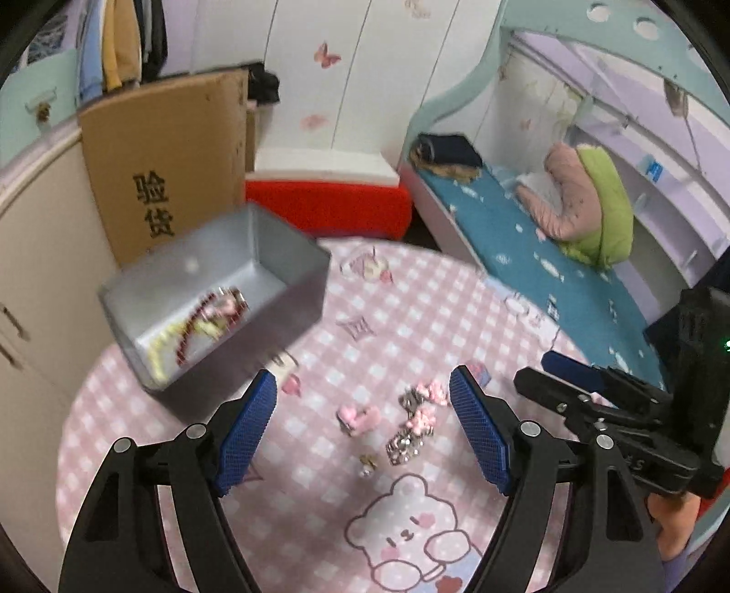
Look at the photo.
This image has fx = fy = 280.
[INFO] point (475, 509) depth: 15 cm
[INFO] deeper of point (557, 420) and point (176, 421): point (557, 420)
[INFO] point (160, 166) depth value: 52 cm
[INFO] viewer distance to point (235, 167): 69 cm
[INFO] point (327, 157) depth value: 119 cm
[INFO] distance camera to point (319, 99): 107 cm
